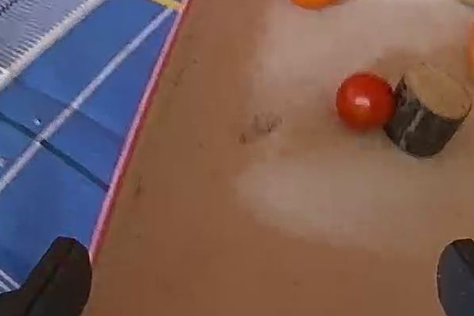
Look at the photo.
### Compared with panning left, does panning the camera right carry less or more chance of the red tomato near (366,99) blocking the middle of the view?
More

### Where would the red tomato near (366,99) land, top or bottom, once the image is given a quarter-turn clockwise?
Bottom

